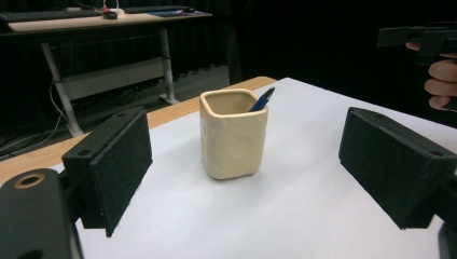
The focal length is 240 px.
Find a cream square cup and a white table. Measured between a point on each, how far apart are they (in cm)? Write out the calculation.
Cream square cup: at (233, 133), depth ≈ 29.3 cm
White table: at (301, 215), depth ≈ 29.1 cm
Offset across the image ≈ 13.3 cm
Depth offset = 29.3 − 29.1 = 0.2 cm
Total distance = √(offset across the image² + depth offset²) = √(13.3² + 0.2²) = 13.3 cm
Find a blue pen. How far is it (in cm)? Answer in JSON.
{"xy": [262, 99], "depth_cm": 30.0}
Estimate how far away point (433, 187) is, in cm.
6.8
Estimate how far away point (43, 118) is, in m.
1.450
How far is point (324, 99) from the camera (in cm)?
59.5
